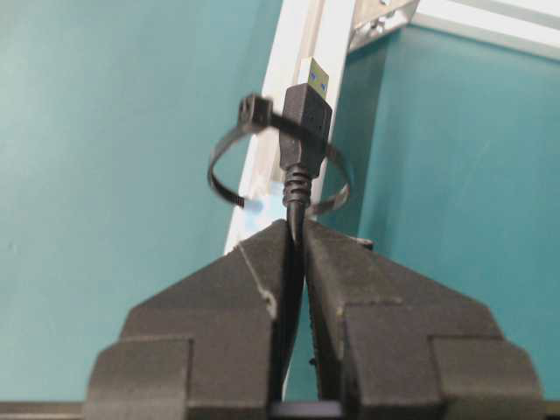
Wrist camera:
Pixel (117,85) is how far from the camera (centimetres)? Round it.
24 centimetres

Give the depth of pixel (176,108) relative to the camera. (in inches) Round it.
9 inches

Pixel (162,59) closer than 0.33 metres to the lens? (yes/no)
yes

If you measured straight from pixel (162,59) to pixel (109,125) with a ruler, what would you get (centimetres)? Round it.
4 centimetres

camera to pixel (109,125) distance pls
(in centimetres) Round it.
23 centimetres

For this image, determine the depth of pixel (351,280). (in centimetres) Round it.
10 centimetres

